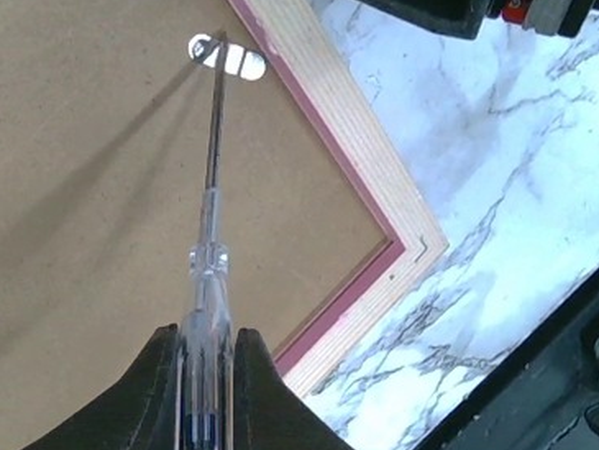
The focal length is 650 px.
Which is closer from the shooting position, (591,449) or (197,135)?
(197,135)

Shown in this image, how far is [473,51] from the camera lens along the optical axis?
0.244 meters

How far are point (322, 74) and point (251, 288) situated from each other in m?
0.072

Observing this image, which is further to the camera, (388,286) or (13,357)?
(388,286)

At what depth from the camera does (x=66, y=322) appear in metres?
0.182

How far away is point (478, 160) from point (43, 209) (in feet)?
0.558

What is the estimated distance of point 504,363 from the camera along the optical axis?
1.061 ft

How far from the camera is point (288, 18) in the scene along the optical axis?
0.582 feet

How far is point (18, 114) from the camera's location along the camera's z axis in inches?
6.16

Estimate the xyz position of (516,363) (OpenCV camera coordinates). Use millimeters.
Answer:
(108, 69, 328)

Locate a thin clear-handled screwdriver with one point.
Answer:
(205, 273)

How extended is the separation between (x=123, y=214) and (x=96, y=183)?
0.013m

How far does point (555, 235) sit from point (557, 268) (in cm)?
1.9

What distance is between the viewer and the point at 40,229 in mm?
169

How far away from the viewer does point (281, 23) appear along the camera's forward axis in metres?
0.177

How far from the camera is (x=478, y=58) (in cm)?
24.6

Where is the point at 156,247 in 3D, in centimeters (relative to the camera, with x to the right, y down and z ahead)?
(-4.3, 0.7, 19.0)

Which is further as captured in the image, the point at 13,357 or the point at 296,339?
the point at 296,339
